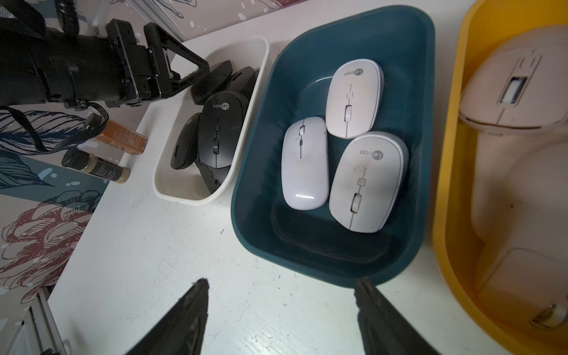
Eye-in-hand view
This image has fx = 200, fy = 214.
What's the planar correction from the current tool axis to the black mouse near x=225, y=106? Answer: Left: 7.1 cm and up: 4.9 cm
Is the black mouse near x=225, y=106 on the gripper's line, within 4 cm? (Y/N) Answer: N
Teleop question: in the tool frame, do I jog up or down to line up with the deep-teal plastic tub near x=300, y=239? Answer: Down
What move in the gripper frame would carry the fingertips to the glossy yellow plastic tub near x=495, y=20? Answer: Right: 17.6 cm, up: 12.2 cm and forward: 14.0 cm
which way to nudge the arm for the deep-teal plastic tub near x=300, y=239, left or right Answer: Right
